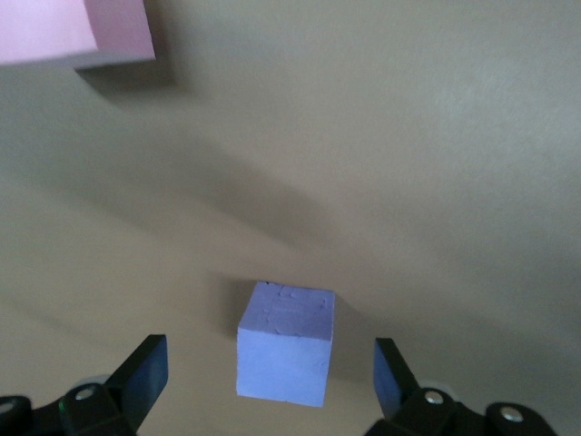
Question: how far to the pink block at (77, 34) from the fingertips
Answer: 7.1in

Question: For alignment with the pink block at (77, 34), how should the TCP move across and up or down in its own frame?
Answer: left 3.7in / up 6.0in

